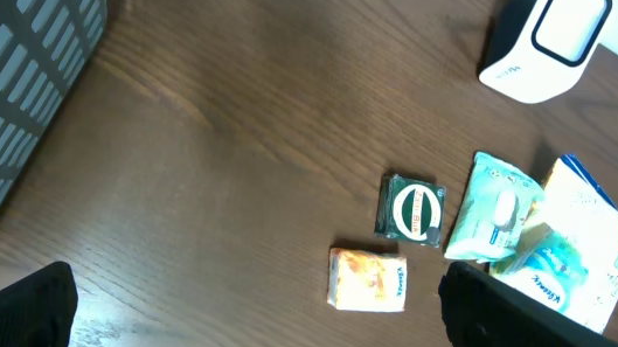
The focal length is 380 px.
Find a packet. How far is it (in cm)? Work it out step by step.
Location: (502, 192)
Endpoints: (482, 261), (511, 165)
Size in the image = √((511 - 482)² + (261 - 165)²) = 100 px
Actual size ≈ 11.2 cm
Distance from the camera = focal length × actual size / size in the image = 380 × 11.2 / 100 = 42.6 cm
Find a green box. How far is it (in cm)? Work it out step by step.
Location: (411, 198)
Endpoints: (380, 204), (441, 215)
Size in the image = √((441 - 380)² + (215 - 204)²) = 62 px
Actual size ≈ 6.5 cm
Distance from the camera = focal length × actual size / size in the image = 380 × 6.5 / 62 = 39.8 cm
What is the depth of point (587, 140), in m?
0.477
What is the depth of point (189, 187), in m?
0.360
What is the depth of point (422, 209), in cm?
38.5
